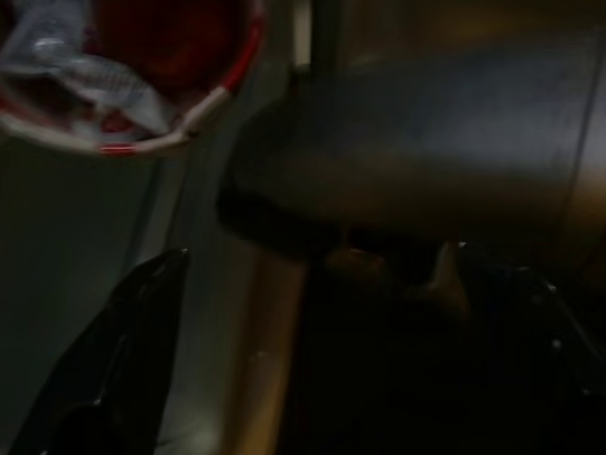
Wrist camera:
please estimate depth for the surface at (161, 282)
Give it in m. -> About 0.092 metres
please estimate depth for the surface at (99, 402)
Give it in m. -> About 0.067 metres
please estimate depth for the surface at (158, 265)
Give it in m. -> About 0.100 metres
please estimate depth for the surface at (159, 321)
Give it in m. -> About 0.088 metres
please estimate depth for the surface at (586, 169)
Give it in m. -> About 0.132 metres
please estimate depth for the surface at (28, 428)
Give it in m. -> About 0.065 metres
